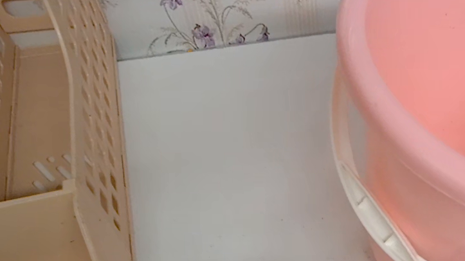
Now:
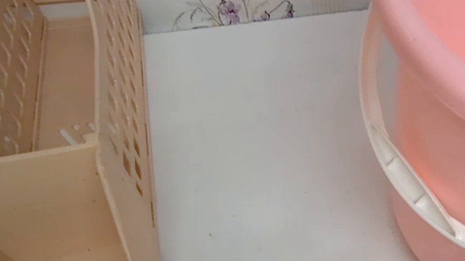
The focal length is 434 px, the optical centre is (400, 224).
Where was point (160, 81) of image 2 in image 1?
[135, 109]
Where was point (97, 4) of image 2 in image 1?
[69, 37]
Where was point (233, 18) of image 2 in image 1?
[208, 42]
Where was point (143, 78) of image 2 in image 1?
[118, 106]
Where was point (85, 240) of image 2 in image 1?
out of view
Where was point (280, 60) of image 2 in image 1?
[255, 85]
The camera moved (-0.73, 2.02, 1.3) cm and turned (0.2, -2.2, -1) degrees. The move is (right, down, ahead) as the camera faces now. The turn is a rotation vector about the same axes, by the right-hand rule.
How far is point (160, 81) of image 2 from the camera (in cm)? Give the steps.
In image 1: (135, 109)
Lens distortion: small, but non-square pixels can throw off triangulation
Estimated depth ~ 38.9 cm
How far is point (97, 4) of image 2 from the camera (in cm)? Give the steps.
In image 1: (69, 37)
Lens distortion: small, but non-square pixels can throw off triangulation
Estimated depth ~ 29.5 cm
